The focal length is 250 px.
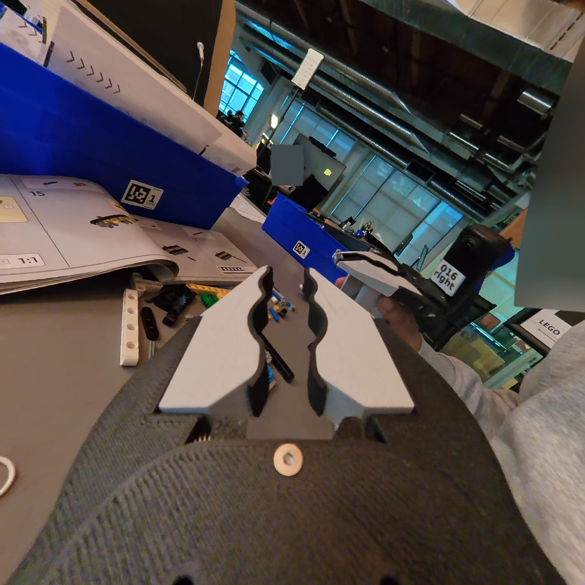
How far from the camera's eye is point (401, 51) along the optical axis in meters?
3.479

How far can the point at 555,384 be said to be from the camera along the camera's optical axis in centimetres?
24.0

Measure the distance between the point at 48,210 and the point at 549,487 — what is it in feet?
1.395

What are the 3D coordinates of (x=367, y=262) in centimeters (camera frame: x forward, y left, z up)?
(25.8, -7.9, 3.2)

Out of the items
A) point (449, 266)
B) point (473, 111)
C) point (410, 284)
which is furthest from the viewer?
point (473, 111)

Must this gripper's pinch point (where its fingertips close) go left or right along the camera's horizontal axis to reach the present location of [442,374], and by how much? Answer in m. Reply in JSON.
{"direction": "right", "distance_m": 0.184}

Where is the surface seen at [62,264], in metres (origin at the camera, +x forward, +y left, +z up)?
(0.159, 0.150, 0.018)

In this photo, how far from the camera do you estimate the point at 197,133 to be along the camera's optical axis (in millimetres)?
270

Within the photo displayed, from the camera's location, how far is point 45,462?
101 millimetres

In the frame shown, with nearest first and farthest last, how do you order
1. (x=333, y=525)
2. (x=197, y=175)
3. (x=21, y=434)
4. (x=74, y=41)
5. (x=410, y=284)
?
(x=333, y=525) < (x=21, y=434) < (x=74, y=41) < (x=410, y=284) < (x=197, y=175)

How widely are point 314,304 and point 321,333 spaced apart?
0.013 meters

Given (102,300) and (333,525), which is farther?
(102,300)

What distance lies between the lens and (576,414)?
20.2 centimetres

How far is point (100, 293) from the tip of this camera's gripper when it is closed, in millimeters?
146

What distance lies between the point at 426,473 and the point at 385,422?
0.044ft

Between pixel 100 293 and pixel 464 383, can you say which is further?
pixel 464 383

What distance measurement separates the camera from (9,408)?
0.107 m

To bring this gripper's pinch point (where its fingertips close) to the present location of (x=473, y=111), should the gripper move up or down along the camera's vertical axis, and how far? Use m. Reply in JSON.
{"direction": "up", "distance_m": 2.593}

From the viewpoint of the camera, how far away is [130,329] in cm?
17.0

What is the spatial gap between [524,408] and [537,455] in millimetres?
51

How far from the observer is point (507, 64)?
6.680 feet

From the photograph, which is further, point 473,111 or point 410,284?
point 473,111

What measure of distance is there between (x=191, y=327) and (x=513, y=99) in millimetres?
4562

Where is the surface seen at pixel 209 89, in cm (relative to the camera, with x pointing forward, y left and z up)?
(44.2, 14.9, 36.5)

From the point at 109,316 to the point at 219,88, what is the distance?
0.493 metres

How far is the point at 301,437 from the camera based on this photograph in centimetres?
19.5

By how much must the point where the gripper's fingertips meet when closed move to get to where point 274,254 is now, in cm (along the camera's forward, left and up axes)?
(40.2, 4.0, 7.1)
